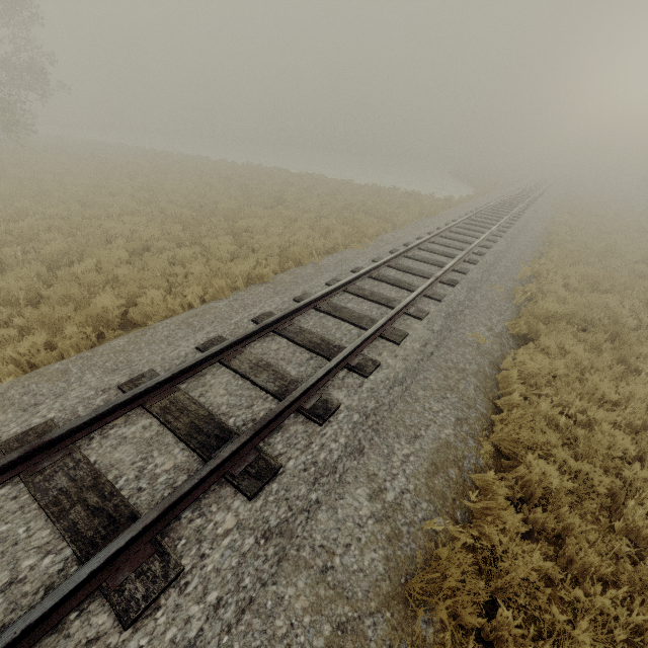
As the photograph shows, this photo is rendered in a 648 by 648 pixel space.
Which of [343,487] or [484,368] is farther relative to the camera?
[484,368]

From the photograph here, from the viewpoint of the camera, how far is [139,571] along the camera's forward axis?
261 centimetres

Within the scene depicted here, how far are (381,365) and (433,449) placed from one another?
1.58 metres

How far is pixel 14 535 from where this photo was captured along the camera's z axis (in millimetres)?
2793

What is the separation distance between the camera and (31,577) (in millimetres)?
2555

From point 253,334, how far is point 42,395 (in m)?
2.94

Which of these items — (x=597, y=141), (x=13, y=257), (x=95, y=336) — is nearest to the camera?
(x=95, y=336)

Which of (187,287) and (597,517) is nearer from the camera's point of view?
(597,517)

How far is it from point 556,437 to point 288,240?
393 inches

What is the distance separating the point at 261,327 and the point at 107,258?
602 cm

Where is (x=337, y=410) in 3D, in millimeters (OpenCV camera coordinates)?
(186, 1175, 4398)

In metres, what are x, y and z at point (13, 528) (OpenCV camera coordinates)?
(-2.72, 1.79, 2.84)

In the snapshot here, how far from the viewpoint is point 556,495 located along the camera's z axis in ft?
13.3

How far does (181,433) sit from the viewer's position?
12.4 ft

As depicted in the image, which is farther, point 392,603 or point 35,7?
point 35,7

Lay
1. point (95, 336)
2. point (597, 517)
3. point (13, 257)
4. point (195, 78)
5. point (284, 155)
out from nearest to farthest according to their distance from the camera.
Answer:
1. point (597, 517)
2. point (95, 336)
3. point (13, 257)
4. point (284, 155)
5. point (195, 78)

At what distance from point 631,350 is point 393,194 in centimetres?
1954

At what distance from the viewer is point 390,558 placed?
3.08 metres

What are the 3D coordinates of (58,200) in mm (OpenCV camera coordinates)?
(-10735, -4969, 13086)

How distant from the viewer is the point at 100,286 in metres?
7.15
